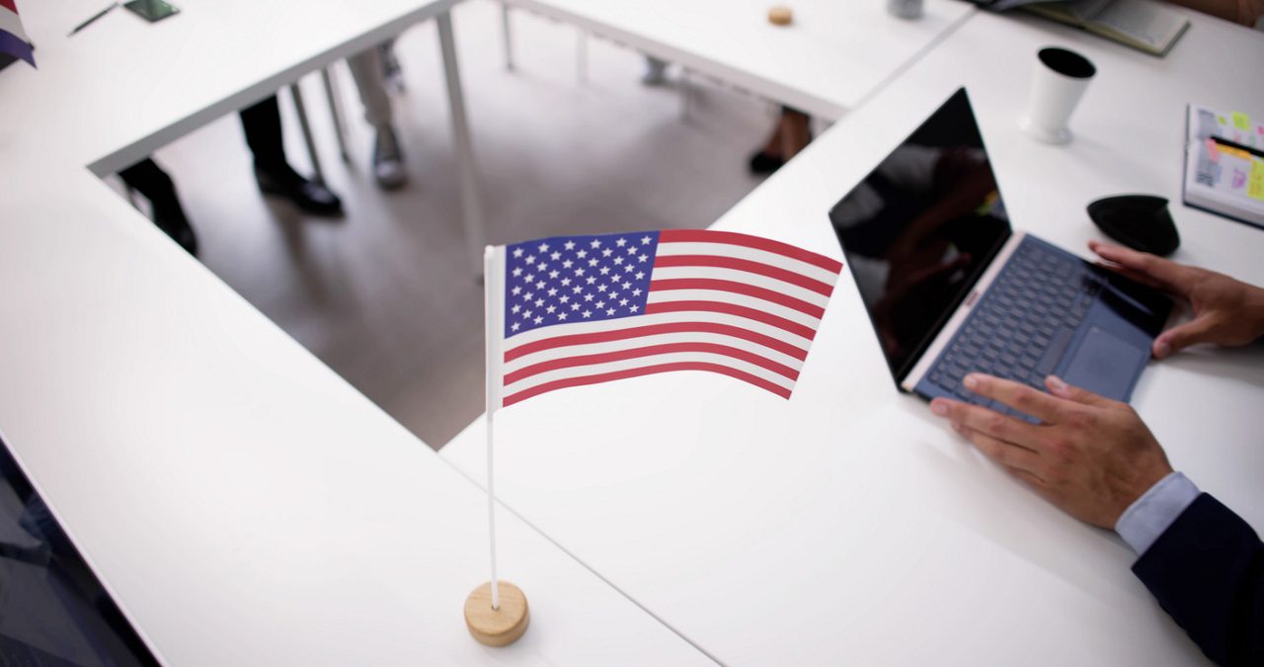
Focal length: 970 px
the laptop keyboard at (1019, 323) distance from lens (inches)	40
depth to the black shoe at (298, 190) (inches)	82
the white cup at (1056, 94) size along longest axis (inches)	5
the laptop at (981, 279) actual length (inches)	14
